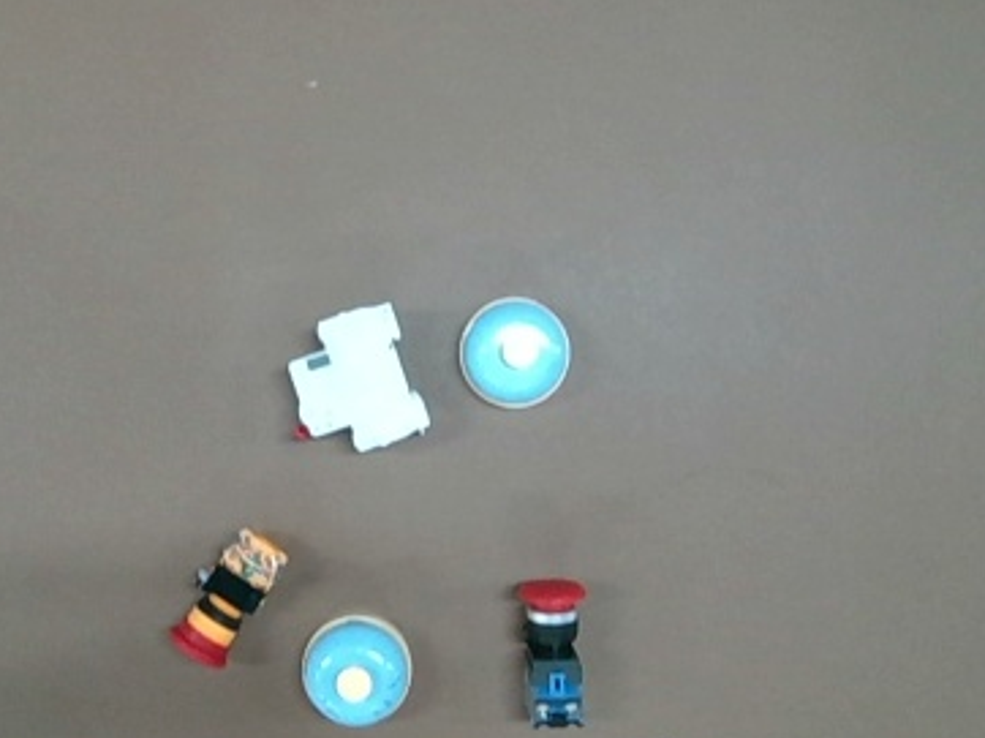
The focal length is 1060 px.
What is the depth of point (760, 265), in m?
0.622
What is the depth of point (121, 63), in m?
0.635
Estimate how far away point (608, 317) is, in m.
0.625
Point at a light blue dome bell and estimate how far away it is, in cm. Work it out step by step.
Position in the image: (512, 341)
Edges: (461, 352), (570, 352)
Size in pixels = 570 - 461 = 109 px
True size ≈ 6.1 cm
Distance = focal length * true size / size in pixels = 1060 * 6.1 / 109 = 59.3 cm
